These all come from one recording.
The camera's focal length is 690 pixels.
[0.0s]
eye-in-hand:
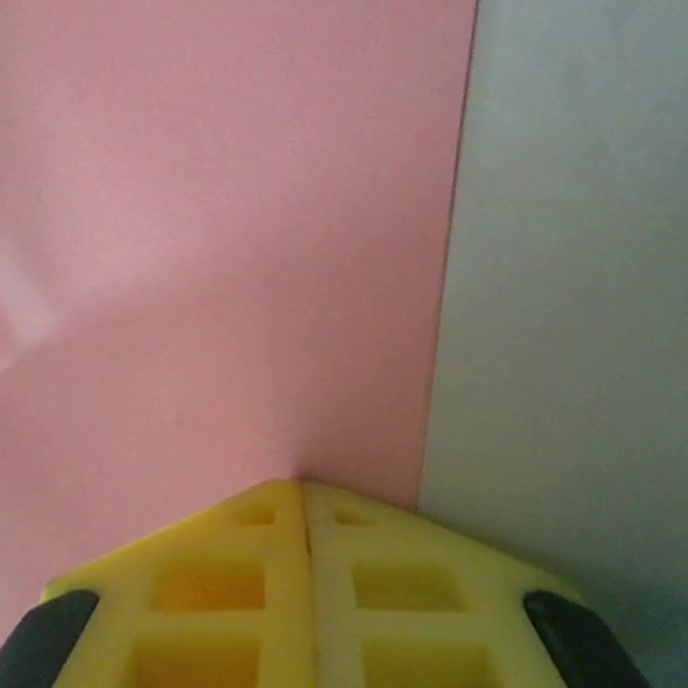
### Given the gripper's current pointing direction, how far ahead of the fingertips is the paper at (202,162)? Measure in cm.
Approximately 1.6 centimetres.

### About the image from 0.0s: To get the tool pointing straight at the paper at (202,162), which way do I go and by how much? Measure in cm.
It needs 1.4 centimetres to the left and 4.5 centimetres up.

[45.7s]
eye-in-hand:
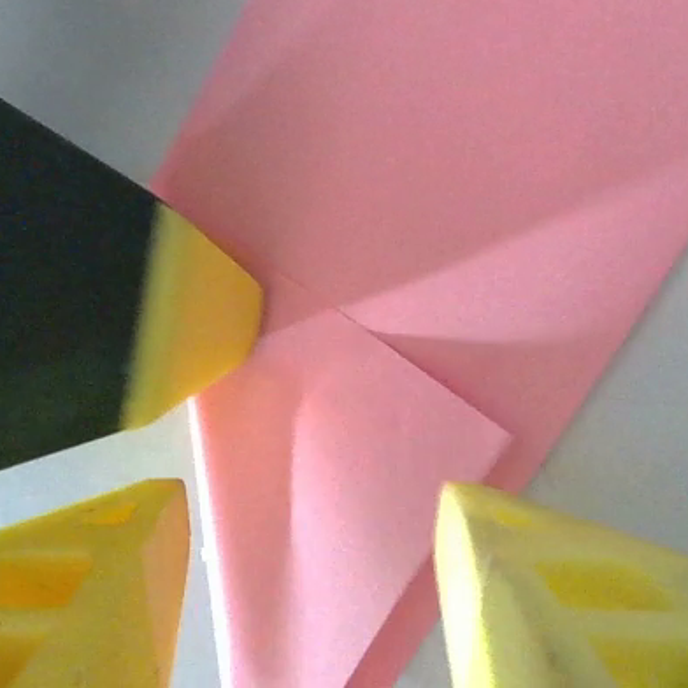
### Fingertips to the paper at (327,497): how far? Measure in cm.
The paper at (327,497) is 4.3 centimetres away.

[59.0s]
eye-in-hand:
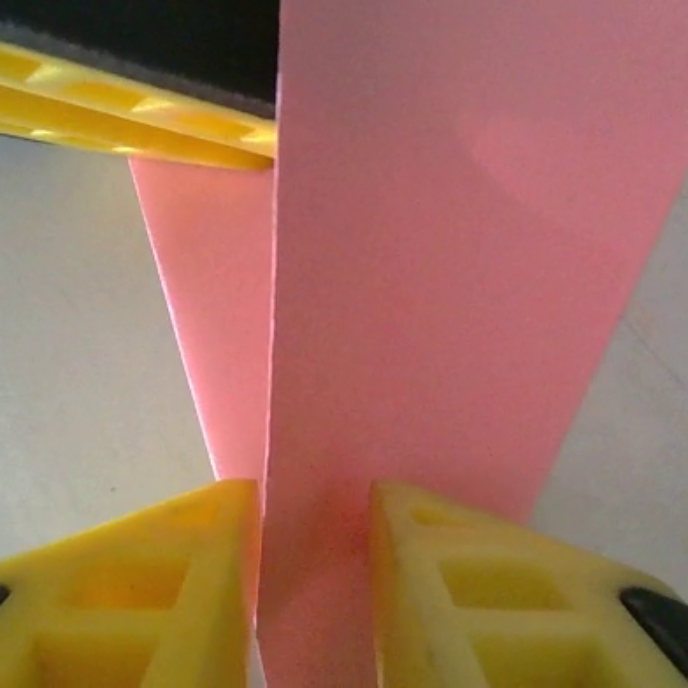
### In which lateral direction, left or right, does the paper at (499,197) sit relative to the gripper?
Right, I think.

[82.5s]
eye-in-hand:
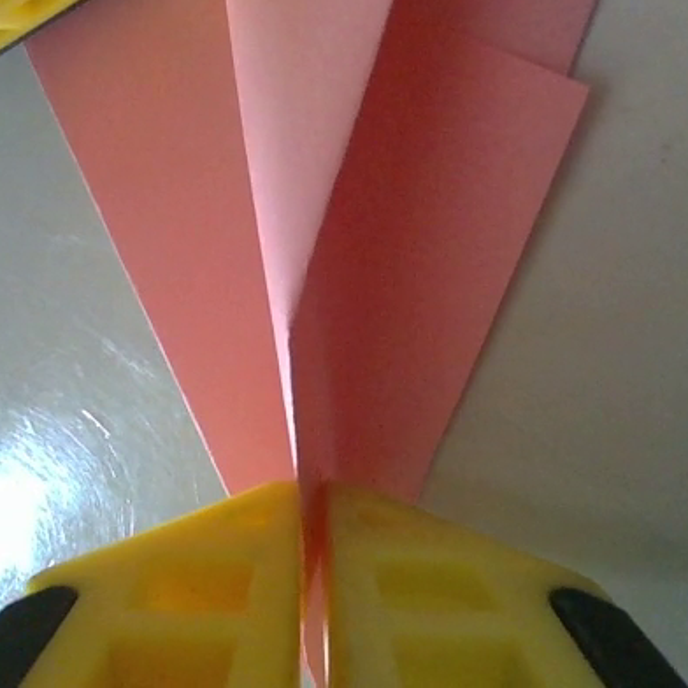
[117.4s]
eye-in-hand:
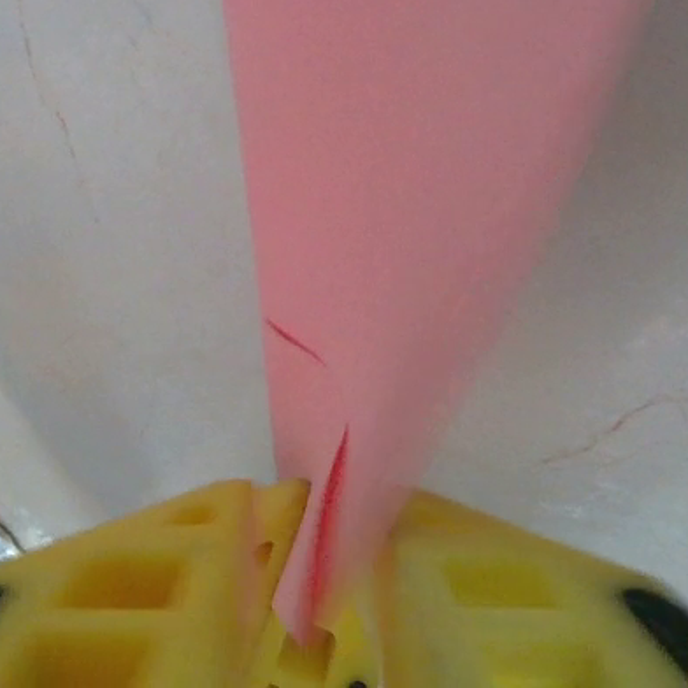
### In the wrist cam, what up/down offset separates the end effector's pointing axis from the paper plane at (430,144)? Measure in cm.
Jog 3.6 centimetres up.

